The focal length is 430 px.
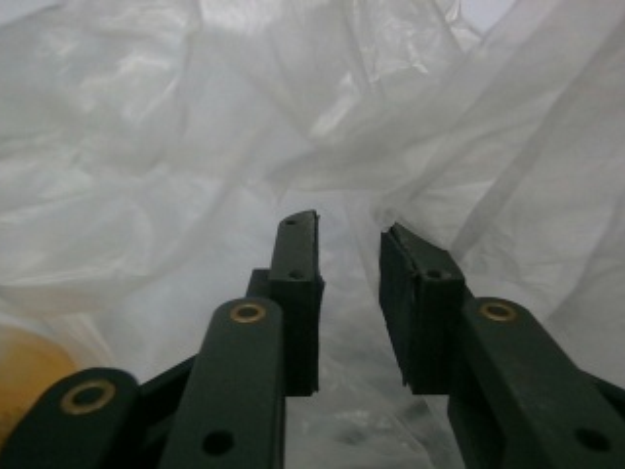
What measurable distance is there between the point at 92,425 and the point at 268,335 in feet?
0.09

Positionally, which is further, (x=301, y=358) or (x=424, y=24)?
(x=424, y=24)

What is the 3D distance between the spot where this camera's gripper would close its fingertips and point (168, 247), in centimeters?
9.9

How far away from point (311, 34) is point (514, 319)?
164 millimetres

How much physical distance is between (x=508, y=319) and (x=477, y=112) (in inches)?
5.48

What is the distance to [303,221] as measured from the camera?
0.360ft

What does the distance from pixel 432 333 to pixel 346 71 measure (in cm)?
14.6

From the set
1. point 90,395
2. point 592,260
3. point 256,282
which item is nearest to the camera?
point 90,395

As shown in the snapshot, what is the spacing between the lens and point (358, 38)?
0.629ft

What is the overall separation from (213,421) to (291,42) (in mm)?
180

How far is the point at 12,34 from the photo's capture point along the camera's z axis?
211mm

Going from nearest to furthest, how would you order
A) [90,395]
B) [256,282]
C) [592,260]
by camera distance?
1. [90,395]
2. [256,282]
3. [592,260]

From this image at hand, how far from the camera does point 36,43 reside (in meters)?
0.21

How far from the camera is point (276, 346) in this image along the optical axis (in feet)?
0.21

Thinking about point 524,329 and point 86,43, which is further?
point 86,43

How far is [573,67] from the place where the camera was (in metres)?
0.18

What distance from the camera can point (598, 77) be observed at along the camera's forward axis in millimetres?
183

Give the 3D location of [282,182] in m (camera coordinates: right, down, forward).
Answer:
(-0.013, -0.023, 0.189)

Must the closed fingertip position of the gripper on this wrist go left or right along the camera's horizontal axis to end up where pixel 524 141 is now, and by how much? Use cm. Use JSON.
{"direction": "right", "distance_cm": 8.1}

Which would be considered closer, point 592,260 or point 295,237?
point 295,237

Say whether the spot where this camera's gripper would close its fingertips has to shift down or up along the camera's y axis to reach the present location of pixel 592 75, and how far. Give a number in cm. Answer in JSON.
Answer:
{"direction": "up", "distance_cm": 7.7}

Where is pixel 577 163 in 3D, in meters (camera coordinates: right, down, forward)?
(0.115, -0.031, 0.180)

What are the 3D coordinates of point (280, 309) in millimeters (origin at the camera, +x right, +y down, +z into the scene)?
(-6, 13, 74)

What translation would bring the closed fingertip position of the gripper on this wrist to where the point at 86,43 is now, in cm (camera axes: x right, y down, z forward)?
(-12.2, -9.9, 9.6)

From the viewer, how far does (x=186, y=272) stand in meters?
0.18

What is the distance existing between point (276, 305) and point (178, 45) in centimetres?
17.3

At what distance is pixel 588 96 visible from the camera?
0.602ft
